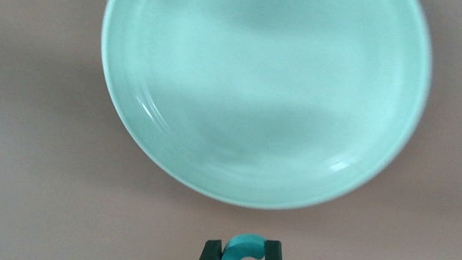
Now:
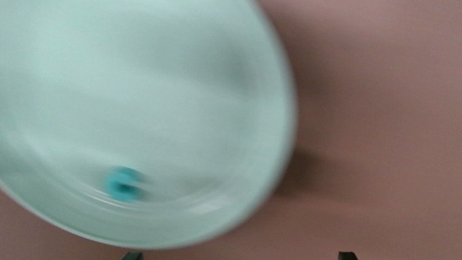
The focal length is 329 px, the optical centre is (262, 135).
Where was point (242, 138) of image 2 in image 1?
[362, 110]
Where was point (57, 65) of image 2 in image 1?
[192, 40]
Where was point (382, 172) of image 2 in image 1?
out of view
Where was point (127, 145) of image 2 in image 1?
[248, 114]
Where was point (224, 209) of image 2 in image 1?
[336, 175]
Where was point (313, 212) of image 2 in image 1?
[414, 178]
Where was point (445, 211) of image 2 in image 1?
out of view
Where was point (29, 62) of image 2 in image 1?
[167, 38]
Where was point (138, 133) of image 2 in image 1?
[260, 104]
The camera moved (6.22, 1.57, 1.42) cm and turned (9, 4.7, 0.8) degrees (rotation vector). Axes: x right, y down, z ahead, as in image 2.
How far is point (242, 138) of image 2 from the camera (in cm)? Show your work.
In image 1: (362, 110)
Lens distortion: small
Without the rotation = (362, 110) rotated by (-9, -4.7, -0.8) degrees = (333, 161)
Disparity in x = 333 - 242 = 91 px
Pixels from centre = 333 - 262 = 71 px
Depth = (focal length × move right - pixels from centre × move ahead) / disparity = (329 × 6.22 - 71 × 1.42) / 91 = (2046.38 - 100.82) / 91 = 1945.56 / 91 = 21.4 cm
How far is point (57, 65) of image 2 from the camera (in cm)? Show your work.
In image 1: (192, 40)
Lens distortion: small
Without the rotation = (192, 40) rotated by (-9, -4.7, -0.8) degrees = (165, 94)
Disparity in x = 165 - 57 = 108 px
Pixels from centre = 165 - 262 = -97 px
Depth = (focal length × move right - pixels from centre × move ahead) / disparity = (329 × 6.22 - (-97) × 1.42) / 108 = (2046.38 - (-137.74)) / 108 = 2184.12 / 108 = 20.2 cm
